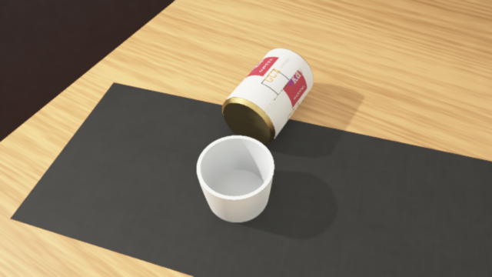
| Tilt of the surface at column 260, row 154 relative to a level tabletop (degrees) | 86 degrees |
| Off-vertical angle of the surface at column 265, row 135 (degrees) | 0 degrees |
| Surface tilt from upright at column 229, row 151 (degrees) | 5 degrees |
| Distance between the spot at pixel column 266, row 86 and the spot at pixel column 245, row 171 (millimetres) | 102 mm |
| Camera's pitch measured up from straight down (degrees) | 39 degrees |
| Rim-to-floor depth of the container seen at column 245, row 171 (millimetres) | 54 mm |
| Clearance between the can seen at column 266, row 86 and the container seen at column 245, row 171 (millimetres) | 28 mm |
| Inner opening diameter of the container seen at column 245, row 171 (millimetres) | 72 mm |
